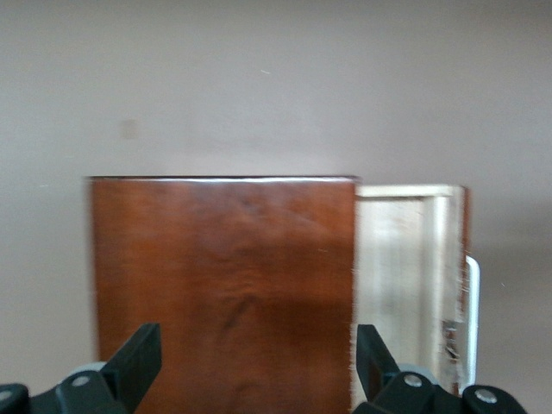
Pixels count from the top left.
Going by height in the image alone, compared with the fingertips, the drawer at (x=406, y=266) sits higher.
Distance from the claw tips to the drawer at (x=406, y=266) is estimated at 0.29 m.
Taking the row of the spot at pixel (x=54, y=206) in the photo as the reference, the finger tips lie below it.
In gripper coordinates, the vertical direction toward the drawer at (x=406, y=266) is down.
